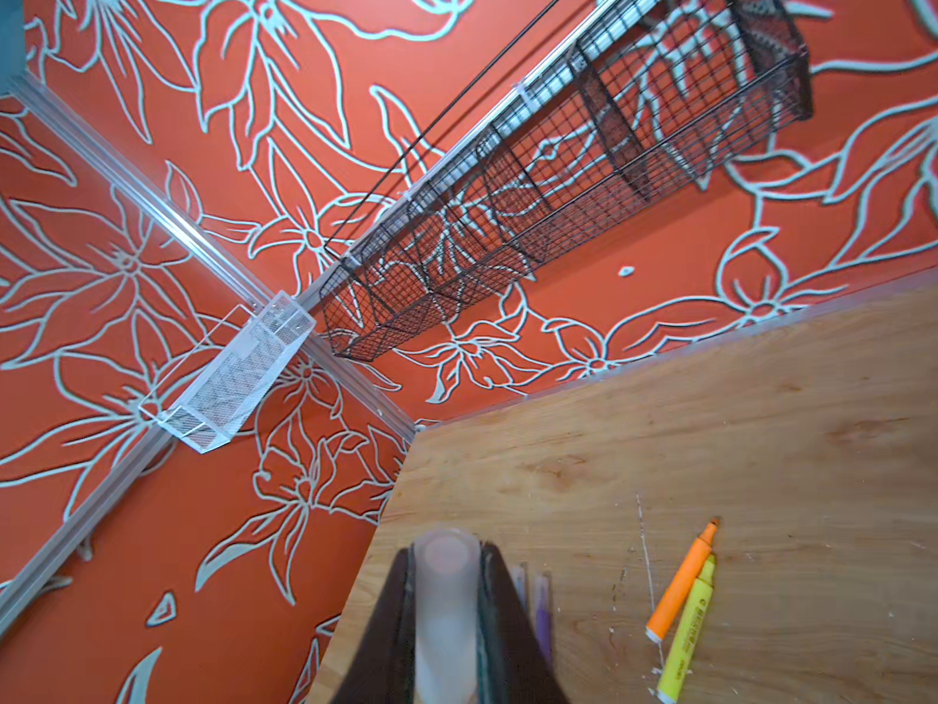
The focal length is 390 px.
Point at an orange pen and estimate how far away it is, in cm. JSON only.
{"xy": [673, 599], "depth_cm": 36.7}
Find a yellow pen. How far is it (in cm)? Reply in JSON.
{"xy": [685, 639], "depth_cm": 34.3}
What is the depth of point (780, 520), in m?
0.360
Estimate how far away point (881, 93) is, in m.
0.354
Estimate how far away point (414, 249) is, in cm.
63.0
